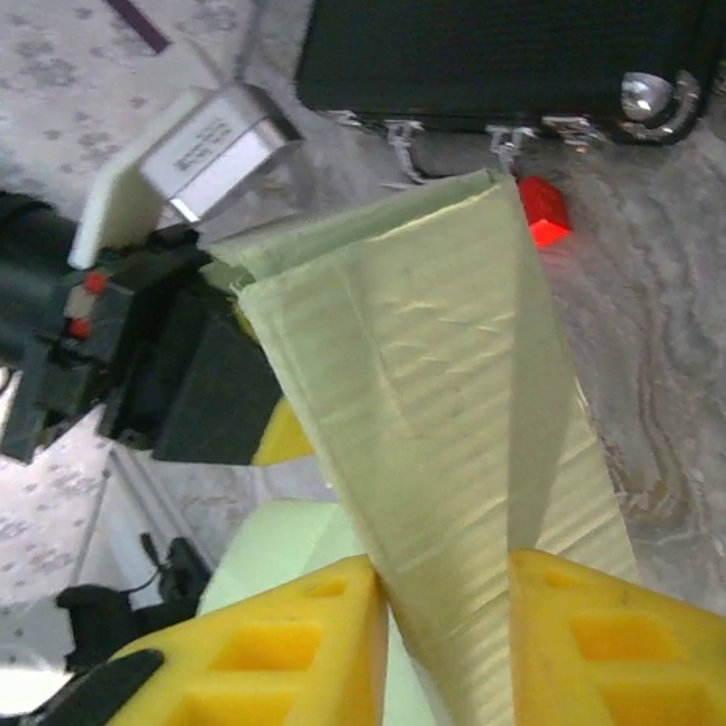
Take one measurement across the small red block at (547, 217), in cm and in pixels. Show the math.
Actual size ≈ 3.9 cm
Edge pixels: (537, 177), (554, 242)
Size in the image = √((554 - 537)² + (242 - 177)²) = 67 px
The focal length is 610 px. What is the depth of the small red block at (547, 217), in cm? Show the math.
Distance from the camera = focal length · actual size / size in the image = 610 · 3.9 / 67 = 35.5 cm
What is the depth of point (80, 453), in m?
0.74
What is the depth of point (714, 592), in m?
0.28
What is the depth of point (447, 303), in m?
0.08
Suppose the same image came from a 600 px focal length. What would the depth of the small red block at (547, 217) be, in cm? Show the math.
Distance from the camera = focal length · actual size / size in the image = 600 · 3.9 / 67 = 34.9 cm
